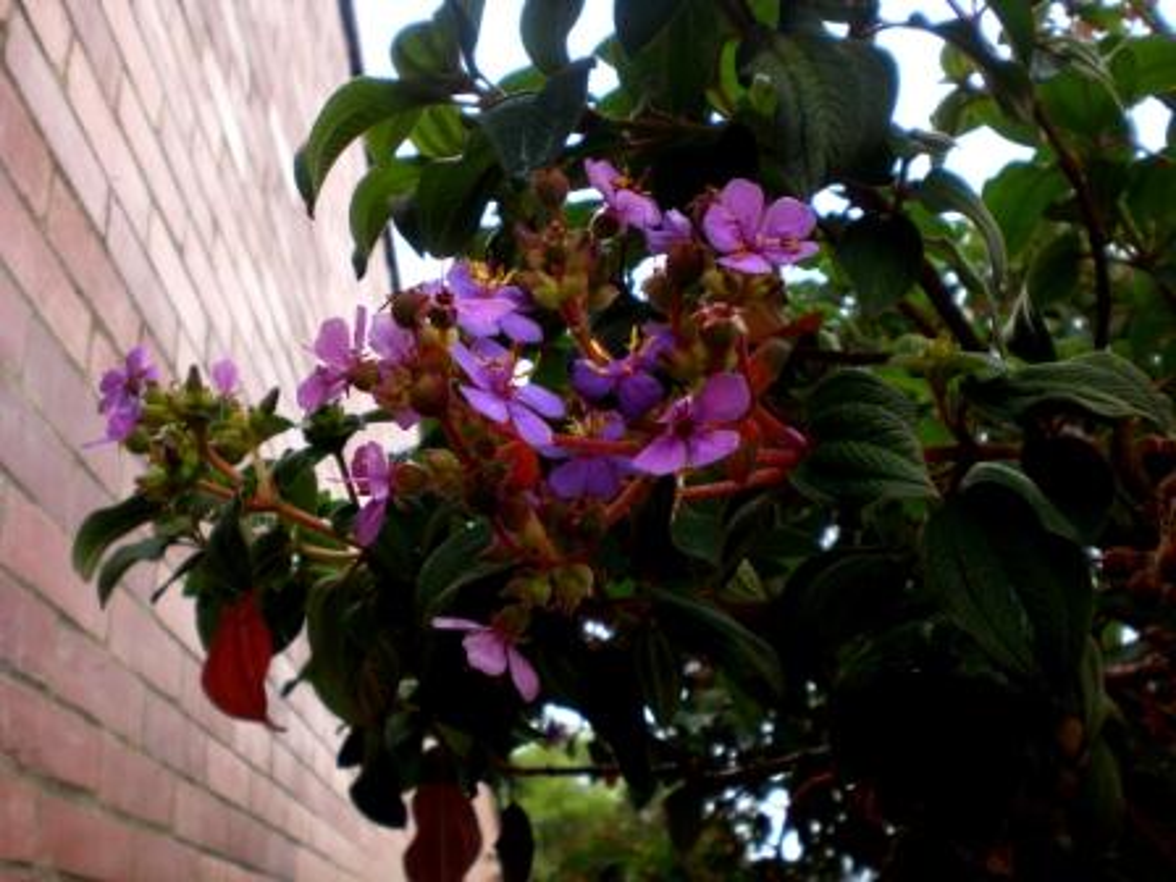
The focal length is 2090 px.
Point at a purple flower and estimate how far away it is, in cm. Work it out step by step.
Location: (757, 229)
Opposite edges: (704, 216), (815, 242)
Span in the image = √((815 − 704)² + (242 − 216)²) = 114 px
Real span ≈ 5.4 cm
Depth = focal length × real span / span in the image = 2090 × 5.4 / 114 = 99.0 cm
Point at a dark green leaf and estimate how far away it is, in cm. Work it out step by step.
Location: (828, 106)
Opposite edges: (820, 32), (833, 179)
Span in the image = √((833 − 820)² + (179 − 32)²) = 148 px
Real span ≈ 7.8 cm
Depth = focal length × real span / span in the image = 2090 × 7.8 / 148 = 110.1 cm
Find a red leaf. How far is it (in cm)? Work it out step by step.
Location: (240, 662)
Opposite edges: (237, 717), (242, 597)
Span in the image = √((242 − 237)² + (717 − 597)²) = 120 px
Real span ≈ 7.7 cm
Depth = focal length × real span / span in the image = 2090 × 7.7 / 120 = 134.1 cm
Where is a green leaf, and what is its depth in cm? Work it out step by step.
Location: (1011, 576)
Opposite edges: (964, 489), (1074, 689)
Span in the image = √((1074 − 964)² + (689 − 489)²) = 228 px
Real span ≈ 11.5 cm
Depth = focal length × real span / span in the image = 2090 × 11.5 / 228 = 105.4 cm
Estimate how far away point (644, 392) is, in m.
0.941
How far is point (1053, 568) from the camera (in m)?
1.061
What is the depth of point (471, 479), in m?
0.957
